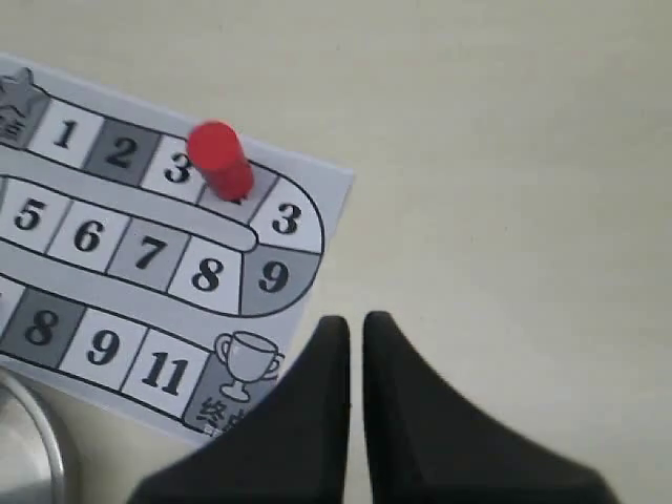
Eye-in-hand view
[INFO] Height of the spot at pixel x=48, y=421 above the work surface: 4 cm.
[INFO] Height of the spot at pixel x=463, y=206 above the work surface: 0 cm.
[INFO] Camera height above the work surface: 36 cm.
